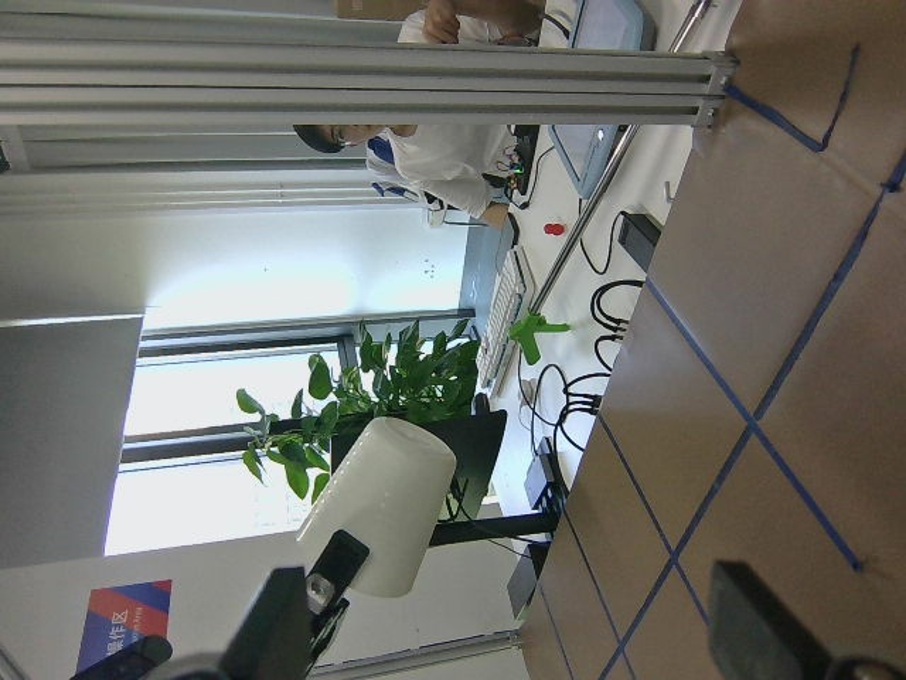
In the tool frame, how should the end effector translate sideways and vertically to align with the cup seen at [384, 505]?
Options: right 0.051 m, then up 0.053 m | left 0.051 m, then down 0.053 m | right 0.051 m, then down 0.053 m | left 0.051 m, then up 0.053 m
left 0.051 m, then down 0.053 m
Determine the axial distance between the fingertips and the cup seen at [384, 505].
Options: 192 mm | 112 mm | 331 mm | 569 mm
192 mm
